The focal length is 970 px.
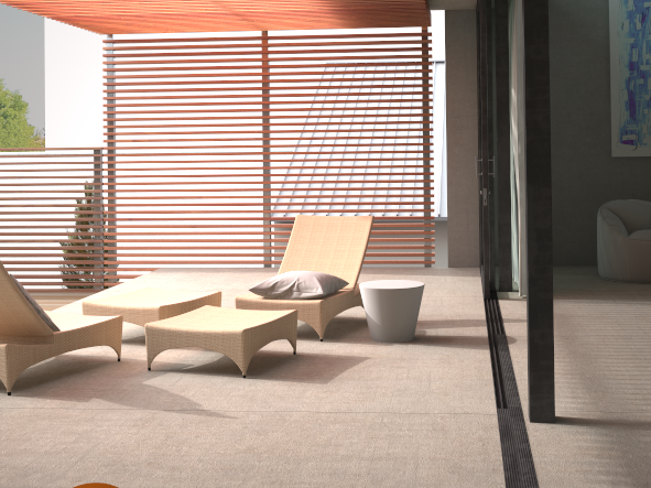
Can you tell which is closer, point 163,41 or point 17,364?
point 17,364

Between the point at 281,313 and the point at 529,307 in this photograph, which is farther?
the point at 281,313

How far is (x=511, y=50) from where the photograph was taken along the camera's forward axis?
9775 mm

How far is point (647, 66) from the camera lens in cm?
1067

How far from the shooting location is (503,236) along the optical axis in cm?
911

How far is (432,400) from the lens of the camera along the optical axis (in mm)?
5396

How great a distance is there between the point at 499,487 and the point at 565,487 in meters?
0.26

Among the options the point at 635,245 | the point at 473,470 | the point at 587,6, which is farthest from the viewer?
the point at 587,6

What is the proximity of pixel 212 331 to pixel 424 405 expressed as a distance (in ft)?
4.83

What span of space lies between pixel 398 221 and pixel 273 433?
9728 mm

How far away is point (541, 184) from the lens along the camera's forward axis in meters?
4.73

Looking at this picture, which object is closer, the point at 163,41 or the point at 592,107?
the point at 592,107

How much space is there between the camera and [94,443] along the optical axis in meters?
4.78

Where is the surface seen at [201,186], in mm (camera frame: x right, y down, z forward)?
(-2411, -1122, 19034)

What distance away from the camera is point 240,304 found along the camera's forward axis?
728 cm

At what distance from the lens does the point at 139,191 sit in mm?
11737

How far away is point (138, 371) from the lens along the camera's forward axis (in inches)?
246

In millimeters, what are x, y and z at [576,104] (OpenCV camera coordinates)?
(2855, -1581, 10848)

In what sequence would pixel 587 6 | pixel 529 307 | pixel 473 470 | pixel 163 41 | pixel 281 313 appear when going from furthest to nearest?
pixel 163 41 > pixel 587 6 > pixel 281 313 > pixel 529 307 > pixel 473 470

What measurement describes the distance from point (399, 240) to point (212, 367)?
5.32 metres

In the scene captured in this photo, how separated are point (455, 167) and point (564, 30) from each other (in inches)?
78.9

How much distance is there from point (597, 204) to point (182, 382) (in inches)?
255

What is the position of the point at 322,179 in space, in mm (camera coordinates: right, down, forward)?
(-51, -1028, 15364)
